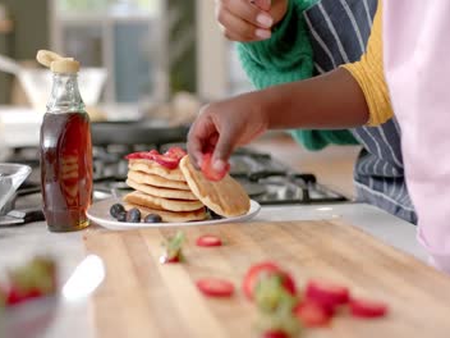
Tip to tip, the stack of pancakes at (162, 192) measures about 11 centimetres.
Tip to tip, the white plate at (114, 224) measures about 21 centimetres.
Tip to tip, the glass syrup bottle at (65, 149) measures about 21 centimetres.
